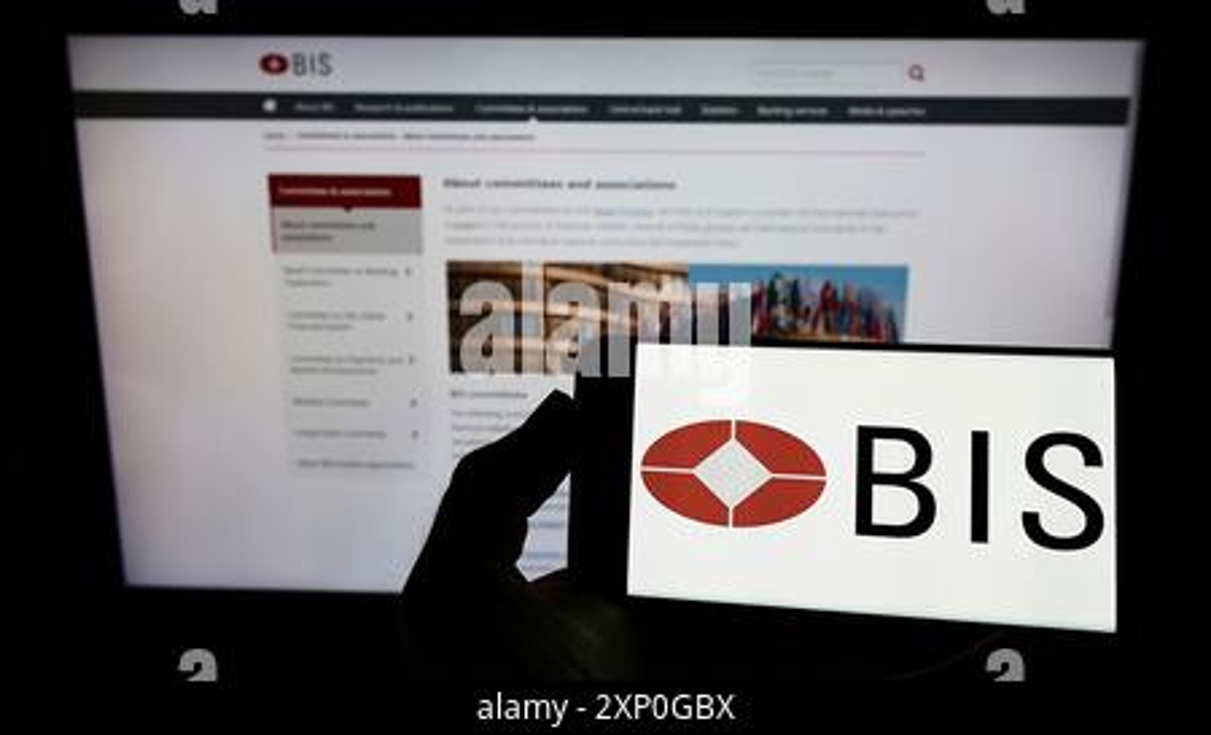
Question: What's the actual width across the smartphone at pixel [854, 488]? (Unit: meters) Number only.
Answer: 0.081

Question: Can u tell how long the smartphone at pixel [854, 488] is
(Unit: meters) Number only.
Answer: 0.143

